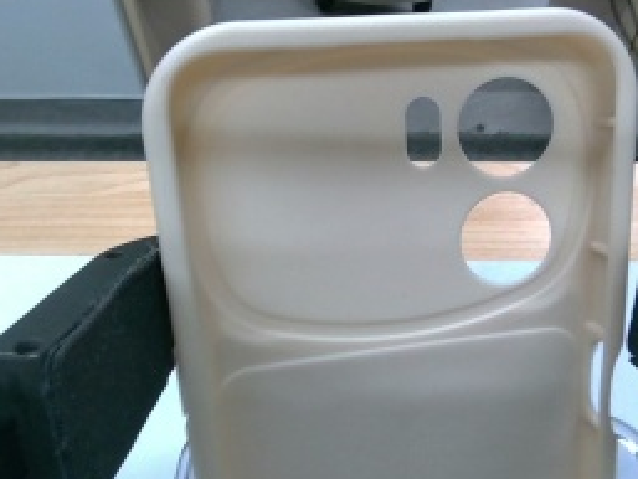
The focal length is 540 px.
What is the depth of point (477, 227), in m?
0.277
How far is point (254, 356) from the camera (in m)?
0.089
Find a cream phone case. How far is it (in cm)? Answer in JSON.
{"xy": [393, 301], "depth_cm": 8.8}
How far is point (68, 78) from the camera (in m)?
1.340
